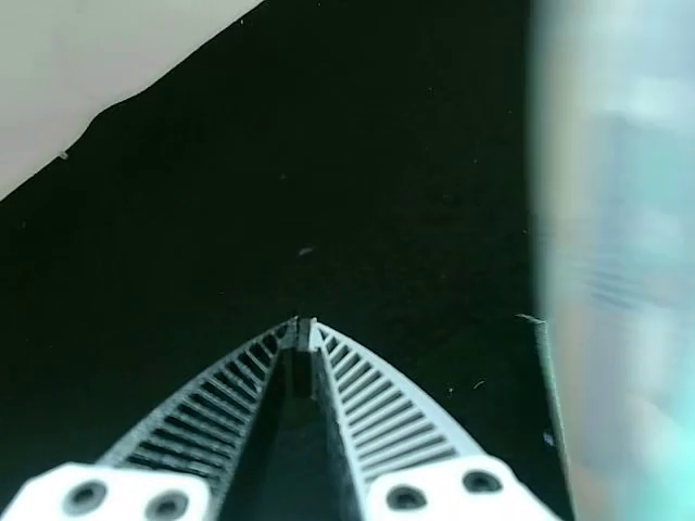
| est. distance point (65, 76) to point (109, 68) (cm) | 3 |
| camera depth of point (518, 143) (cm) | 31 |
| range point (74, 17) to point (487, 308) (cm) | 38 |
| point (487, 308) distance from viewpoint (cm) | 27 |
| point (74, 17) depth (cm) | 39 |
